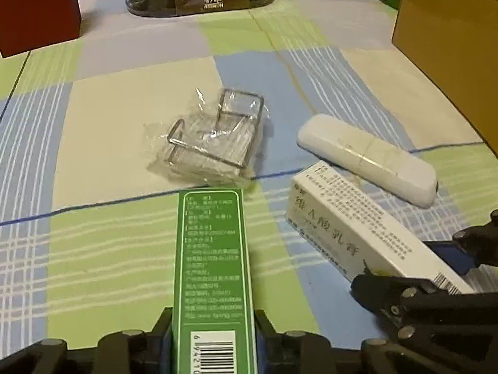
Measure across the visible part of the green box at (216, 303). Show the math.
True span ≈ 2.8 cm
Opposite edges: (174, 303), (251, 303)
Apparent span = 251 - 174 = 77 px
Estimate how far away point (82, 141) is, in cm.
27.6
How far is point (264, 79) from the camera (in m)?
0.324
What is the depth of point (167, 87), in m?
0.317
